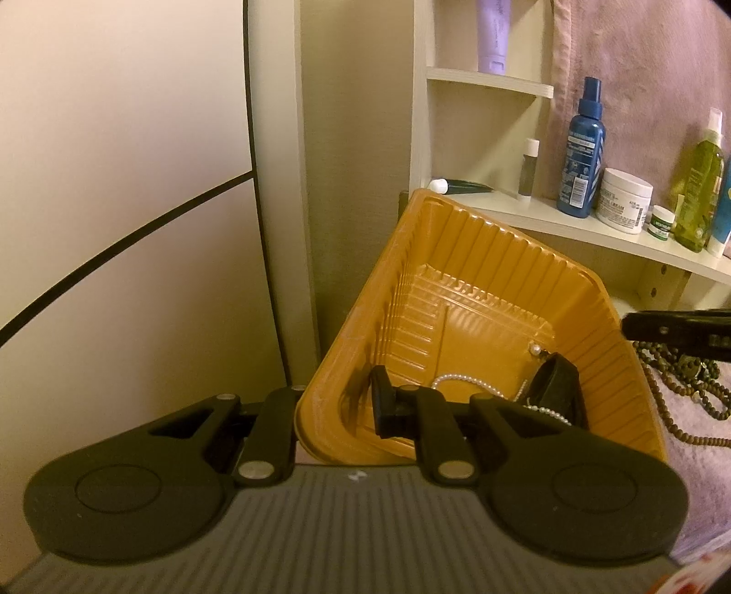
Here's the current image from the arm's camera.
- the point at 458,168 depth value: 385 mm
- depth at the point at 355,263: 528 mm
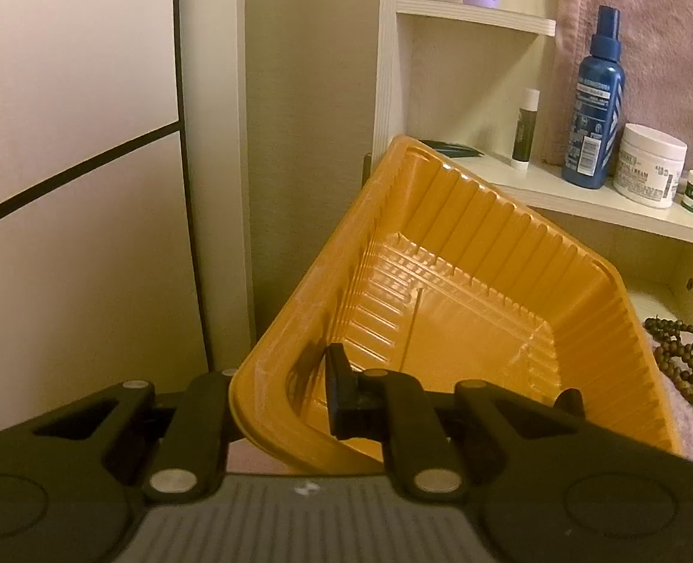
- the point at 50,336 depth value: 319 mm
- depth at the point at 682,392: 272 mm
